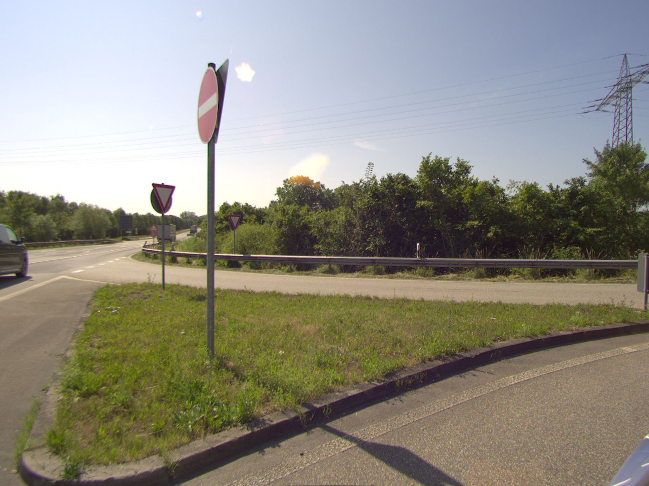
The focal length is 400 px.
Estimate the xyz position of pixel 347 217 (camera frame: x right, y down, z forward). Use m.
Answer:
(1.51, -1.58, 26.03)

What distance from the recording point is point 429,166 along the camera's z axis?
21201 mm

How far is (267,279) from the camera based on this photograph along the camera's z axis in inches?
594

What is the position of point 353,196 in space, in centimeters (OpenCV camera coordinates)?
(178, -277, 2471)

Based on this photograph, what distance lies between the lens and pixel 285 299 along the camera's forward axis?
29.7ft

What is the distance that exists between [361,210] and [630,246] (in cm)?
1731

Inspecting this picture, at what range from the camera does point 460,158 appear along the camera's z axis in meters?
21.2

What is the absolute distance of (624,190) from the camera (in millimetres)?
25221

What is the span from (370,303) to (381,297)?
0.87 m

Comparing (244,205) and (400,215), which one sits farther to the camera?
(244,205)

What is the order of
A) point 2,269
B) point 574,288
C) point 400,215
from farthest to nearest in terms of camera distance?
point 400,215 > point 2,269 > point 574,288

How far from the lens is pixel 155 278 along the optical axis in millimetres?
15091

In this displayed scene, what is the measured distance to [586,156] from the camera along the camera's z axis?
26.6m

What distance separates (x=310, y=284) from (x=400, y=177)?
11448 mm

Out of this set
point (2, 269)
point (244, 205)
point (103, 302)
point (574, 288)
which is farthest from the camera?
point (244, 205)

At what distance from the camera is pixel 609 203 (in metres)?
27.8

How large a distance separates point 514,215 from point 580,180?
5332 millimetres

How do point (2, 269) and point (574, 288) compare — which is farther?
point (2, 269)

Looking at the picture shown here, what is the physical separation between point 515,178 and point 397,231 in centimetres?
844

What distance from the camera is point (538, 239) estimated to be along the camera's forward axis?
2081 cm

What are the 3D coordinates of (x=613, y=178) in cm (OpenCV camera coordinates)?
(1879, -401, 2563)

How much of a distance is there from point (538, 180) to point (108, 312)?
68.8 ft
